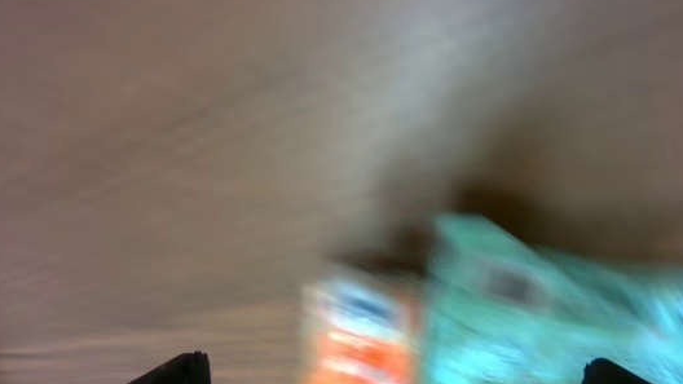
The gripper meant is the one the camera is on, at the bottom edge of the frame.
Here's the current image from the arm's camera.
> Forward gap along the tool axis between gripper tips and the teal pack at (656, 309) (cm)? Round it.
6
> lateral offset of the teal pack at (656, 309) from the gripper fingers (cm)? Round it. Count right as positive.
+10
